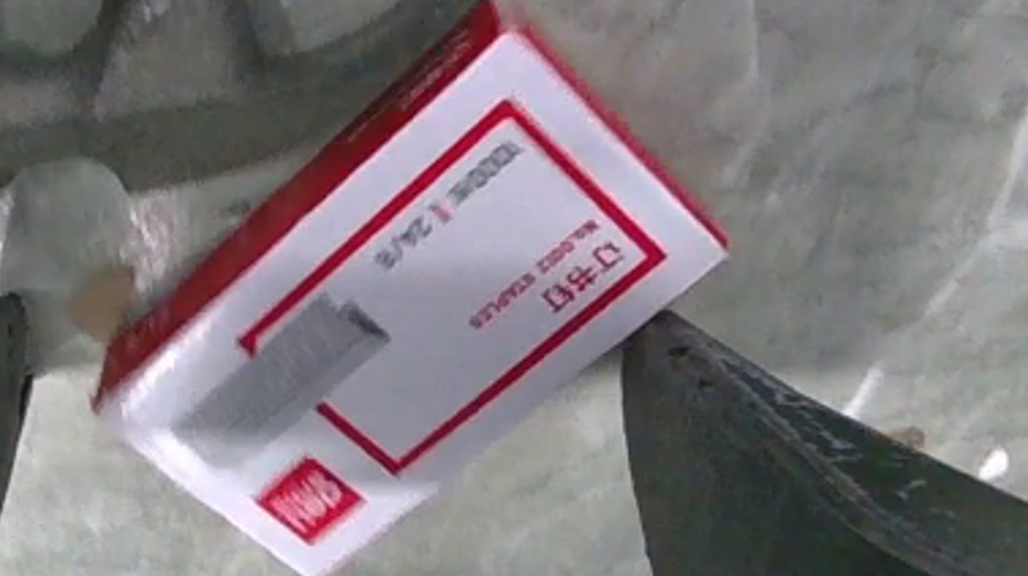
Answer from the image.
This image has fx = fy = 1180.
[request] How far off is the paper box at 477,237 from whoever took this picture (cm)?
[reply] 13.0 cm
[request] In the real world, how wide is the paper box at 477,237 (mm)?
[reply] 39 mm
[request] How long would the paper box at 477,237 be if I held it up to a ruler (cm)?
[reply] 6.7 cm
